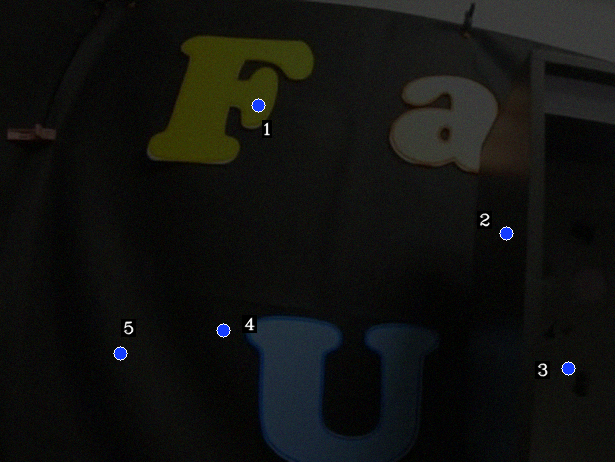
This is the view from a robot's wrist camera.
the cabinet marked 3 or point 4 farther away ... point 4
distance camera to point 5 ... 0.80 m
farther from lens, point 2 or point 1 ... point 1
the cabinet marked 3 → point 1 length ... 0.77 m
